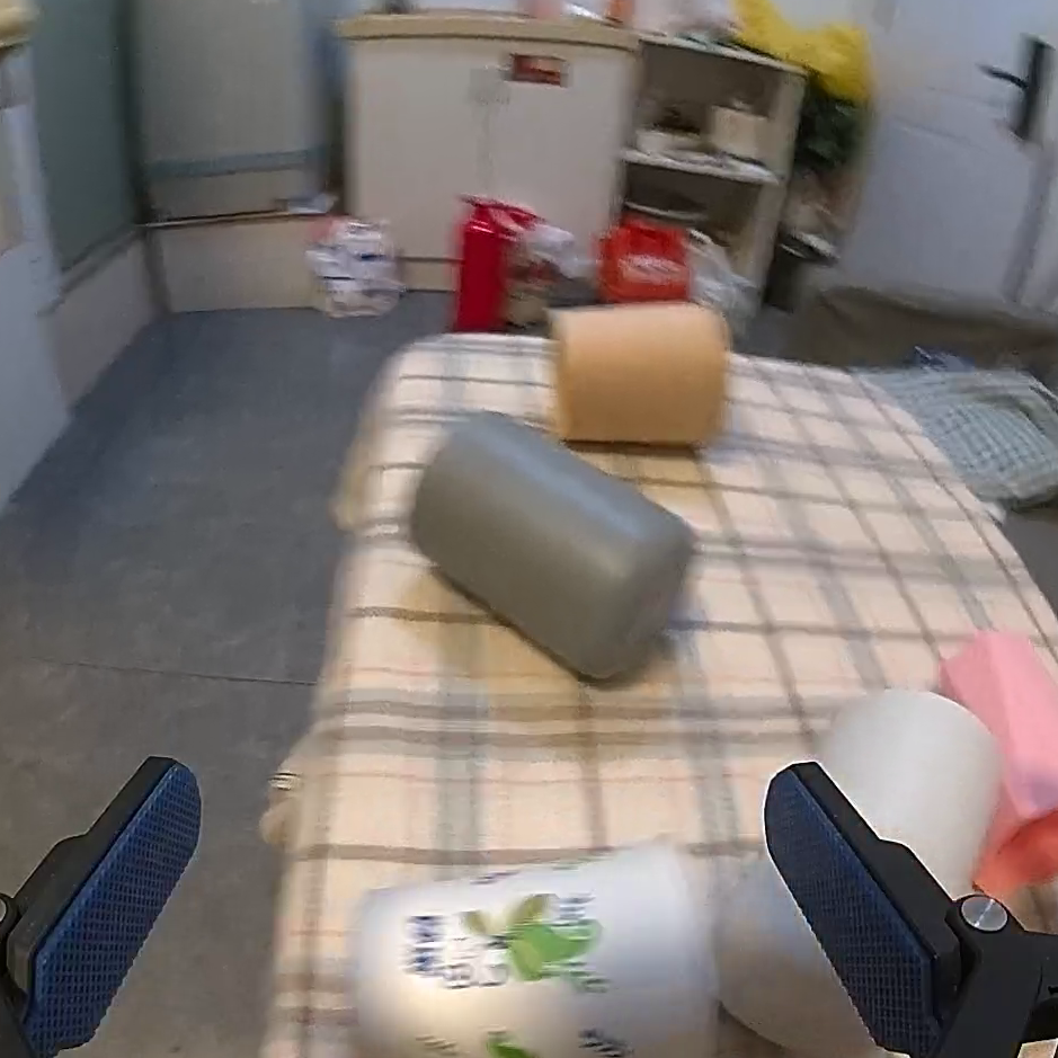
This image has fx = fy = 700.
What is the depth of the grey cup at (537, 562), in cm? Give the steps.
Real size ≈ 6.8 cm
Edge pixels: (501, 620), (597, 469)
Size in pixels = √((597 − 501)² + (620 − 469)²) = 179 px
Distance from the camera = focal length × real size ÷ size in pixels = 700 × 6.8 ÷ 179 = 26.6 cm
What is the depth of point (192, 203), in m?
1.573
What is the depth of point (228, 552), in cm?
105.9
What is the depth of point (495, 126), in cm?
153.6
